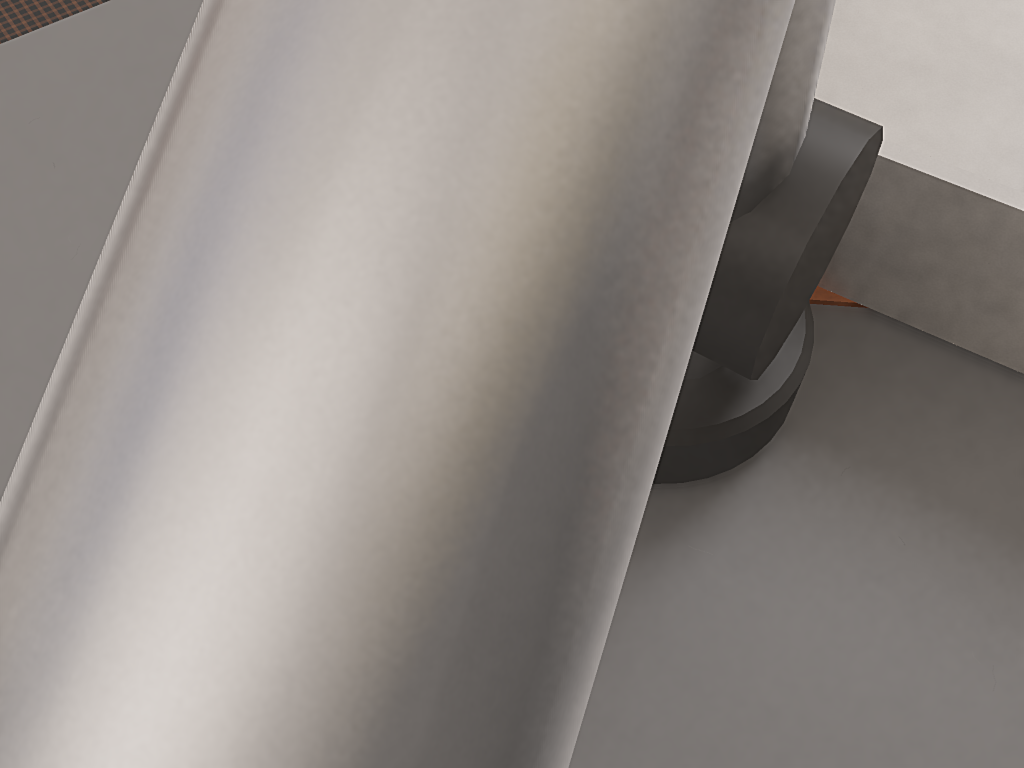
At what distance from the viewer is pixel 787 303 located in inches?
12.45

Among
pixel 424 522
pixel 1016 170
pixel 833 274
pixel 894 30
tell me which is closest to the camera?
pixel 424 522

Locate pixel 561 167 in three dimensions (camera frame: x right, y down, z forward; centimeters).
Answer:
(0.4, -1.9, 9.8)

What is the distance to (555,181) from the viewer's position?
9.8cm

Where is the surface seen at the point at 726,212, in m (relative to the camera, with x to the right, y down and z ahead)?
(0.024, -0.019, 0.121)

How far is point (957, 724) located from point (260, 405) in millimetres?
322

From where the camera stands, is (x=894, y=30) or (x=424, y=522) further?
(x=894, y=30)

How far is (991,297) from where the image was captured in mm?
398

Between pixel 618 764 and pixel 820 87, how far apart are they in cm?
32.0

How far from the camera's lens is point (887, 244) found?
40.5 centimetres

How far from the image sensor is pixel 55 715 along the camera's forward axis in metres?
0.087

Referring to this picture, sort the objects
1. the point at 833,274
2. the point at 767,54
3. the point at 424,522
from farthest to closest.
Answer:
1. the point at 833,274
2. the point at 767,54
3. the point at 424,522

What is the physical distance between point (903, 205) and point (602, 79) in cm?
31.8

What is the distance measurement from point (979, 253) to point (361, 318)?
34.7 cm

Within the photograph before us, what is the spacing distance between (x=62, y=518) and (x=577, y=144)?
56mm

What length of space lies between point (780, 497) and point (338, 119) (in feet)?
1.057

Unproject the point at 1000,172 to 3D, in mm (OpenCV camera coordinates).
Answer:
(212, -92, 472)

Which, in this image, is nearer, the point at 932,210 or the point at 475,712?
the point at 475,712

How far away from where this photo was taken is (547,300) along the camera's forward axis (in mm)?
97

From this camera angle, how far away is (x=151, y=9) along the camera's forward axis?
53.4 centimetres

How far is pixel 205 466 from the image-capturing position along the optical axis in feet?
0.296

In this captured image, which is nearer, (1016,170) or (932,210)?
(932,210)

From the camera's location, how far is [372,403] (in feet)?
0.298
